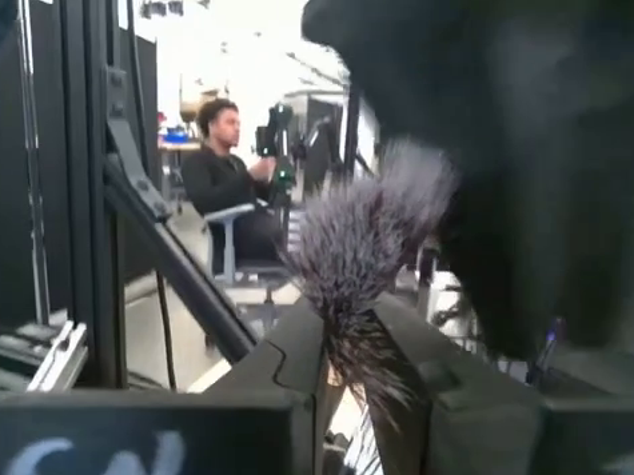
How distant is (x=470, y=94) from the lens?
8.3cm

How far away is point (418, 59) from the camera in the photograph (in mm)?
85

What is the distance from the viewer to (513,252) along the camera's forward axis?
89mm

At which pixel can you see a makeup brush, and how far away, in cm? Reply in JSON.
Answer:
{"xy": [366, 266], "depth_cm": 8.4}

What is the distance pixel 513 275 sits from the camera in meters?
0.090

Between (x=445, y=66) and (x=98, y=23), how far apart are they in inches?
10.71

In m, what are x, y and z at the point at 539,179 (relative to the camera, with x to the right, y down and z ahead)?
(0.043, -0.011, 0.085)

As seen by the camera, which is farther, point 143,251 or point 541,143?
point 143,251

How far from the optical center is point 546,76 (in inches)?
3.12

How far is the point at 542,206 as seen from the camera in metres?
0.086

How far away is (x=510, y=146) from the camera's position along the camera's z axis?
8.3cm

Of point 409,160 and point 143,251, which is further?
point 143,251

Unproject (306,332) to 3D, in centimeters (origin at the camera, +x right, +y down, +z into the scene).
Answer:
(-0.2, 1.7, 7.6)

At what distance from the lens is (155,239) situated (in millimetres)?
284

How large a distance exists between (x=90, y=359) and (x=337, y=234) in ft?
1.003

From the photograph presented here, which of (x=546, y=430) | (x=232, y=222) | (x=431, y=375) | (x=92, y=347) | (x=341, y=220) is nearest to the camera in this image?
(x=546, y=430)

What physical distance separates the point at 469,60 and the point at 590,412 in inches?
2.59
